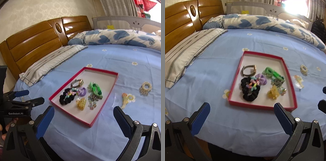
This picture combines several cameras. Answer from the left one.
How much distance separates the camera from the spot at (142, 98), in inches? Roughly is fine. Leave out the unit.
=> 9
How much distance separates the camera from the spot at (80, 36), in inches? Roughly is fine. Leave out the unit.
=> 38
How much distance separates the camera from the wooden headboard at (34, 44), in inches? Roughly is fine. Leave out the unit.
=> 30
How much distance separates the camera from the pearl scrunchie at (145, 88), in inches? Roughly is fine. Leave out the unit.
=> 10
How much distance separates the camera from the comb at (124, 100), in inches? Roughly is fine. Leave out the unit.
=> 9
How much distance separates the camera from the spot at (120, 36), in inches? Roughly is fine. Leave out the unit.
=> 27
